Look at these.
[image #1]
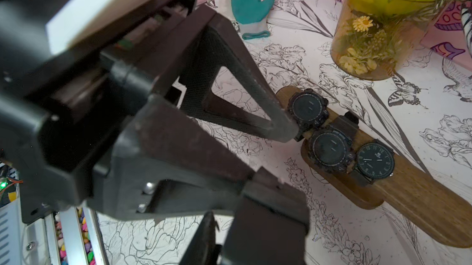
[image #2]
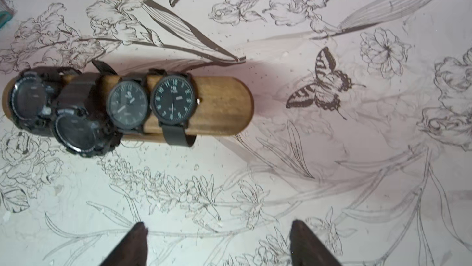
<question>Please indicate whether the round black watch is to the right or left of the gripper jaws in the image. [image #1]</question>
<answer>right</answer>
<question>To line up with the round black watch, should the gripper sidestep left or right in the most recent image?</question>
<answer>left</answer>
